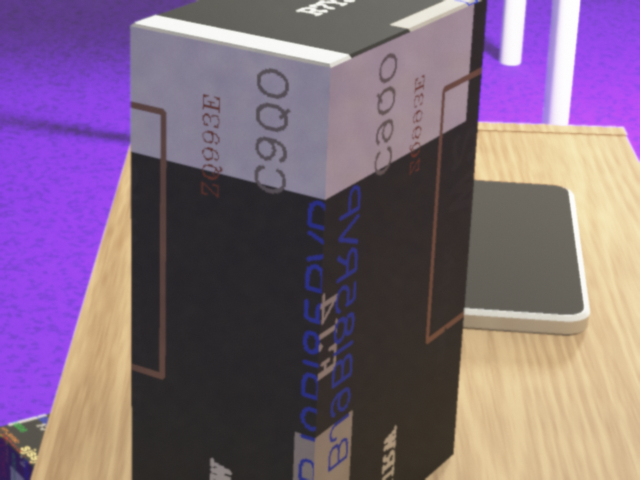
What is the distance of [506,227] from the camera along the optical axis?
72.4 cm

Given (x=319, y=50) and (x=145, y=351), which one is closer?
(x=319, y=50)

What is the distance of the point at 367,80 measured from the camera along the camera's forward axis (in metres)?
0.455

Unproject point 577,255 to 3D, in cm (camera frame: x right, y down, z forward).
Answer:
(10.1, 0.6, 70.0)

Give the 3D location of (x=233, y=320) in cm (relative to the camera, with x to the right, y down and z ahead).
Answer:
(-2.3, 2.2, 47.8)

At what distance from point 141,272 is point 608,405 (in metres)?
0.188

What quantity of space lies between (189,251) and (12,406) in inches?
37.24

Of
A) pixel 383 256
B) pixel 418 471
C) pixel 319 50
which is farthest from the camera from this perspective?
pixel 418 471

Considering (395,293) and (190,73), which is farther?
(395,293)

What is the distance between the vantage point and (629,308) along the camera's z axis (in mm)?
674

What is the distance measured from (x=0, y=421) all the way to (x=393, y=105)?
95.3cm

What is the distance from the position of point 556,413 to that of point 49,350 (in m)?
0.945

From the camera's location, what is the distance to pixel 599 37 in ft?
8.061

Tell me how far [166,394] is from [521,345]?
0.183m

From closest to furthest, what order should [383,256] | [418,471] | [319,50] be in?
1. [319,50]
2. [383,256]
3. [418,471]

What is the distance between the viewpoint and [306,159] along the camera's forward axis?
44.9cm

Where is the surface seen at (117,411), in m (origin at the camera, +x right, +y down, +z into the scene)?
(-0.066, 0.056, 0.583)

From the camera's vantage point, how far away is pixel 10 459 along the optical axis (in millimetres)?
1021

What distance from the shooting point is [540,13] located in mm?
2565

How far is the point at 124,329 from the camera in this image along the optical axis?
64.1 cm

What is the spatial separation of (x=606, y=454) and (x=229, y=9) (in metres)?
0.194

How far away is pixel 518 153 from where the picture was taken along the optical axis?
83.5 cm
